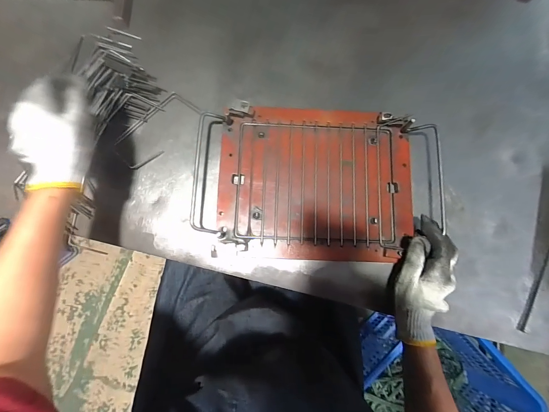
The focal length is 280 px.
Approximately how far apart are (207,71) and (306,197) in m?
0.28

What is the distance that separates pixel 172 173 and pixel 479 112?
1.687ft

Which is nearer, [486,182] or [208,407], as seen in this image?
[208,407]

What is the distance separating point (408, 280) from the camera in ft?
1.24

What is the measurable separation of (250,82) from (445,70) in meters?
0.35

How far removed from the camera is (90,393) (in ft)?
3.30

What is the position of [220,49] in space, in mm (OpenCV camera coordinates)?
(-94, -275, 497)

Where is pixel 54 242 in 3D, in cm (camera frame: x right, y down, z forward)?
(-23.9, 4.0, 30.7)

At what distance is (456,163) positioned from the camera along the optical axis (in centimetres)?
46.6

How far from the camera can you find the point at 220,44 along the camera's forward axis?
0.50m

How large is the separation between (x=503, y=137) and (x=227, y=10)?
0.53m

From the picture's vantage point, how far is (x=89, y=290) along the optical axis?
107.6 cm

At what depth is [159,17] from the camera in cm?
50.0

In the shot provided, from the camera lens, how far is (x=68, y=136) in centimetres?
32.3

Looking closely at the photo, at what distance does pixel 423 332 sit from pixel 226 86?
1.563 feet

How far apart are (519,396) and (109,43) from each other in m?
1.29

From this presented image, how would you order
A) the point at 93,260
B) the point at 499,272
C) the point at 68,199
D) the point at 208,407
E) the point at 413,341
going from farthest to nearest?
the point at 93,260
the point at 499,272
the point at 413,341
the point at 68,199
the point at 208,407

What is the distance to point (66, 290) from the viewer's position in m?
1.06

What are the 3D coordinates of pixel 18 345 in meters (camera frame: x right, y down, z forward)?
(-0.241, 0.131, 0.266)

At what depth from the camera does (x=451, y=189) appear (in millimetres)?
457

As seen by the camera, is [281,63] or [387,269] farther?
[281,63]

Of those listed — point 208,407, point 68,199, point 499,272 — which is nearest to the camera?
point 208,407

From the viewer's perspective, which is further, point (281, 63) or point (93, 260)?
point (93, 260)
